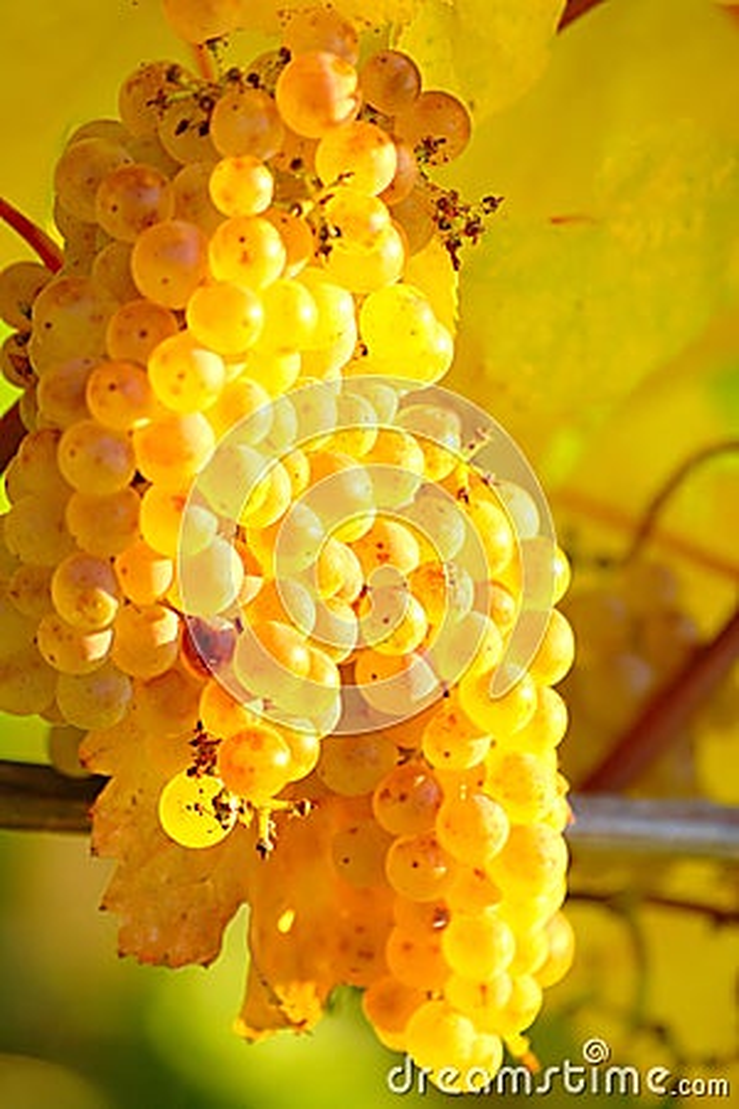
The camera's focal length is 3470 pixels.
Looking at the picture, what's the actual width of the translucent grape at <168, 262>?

Roughly 1.4 cm.

